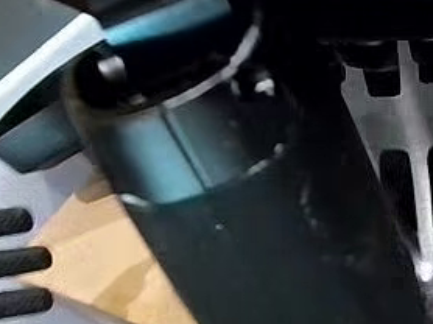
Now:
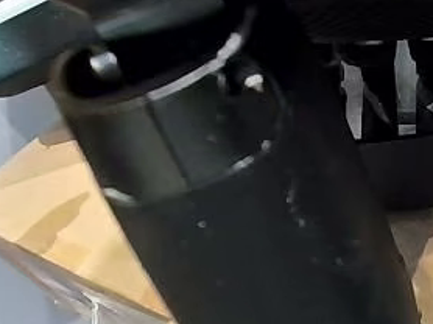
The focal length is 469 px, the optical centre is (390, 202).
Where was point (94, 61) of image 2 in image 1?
on the gripper
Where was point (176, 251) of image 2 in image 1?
on the gripper
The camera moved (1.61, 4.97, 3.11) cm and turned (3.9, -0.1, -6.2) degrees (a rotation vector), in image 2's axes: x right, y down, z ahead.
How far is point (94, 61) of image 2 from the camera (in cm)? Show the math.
Match in image 1: it moves with the camera, so can't triangulate
Estimated depth ~ 5.7 cm
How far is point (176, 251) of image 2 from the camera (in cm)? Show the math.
Match in image 1: it moves with the camera, so can't triangulate
Estimated depth ~ 6.0 cm
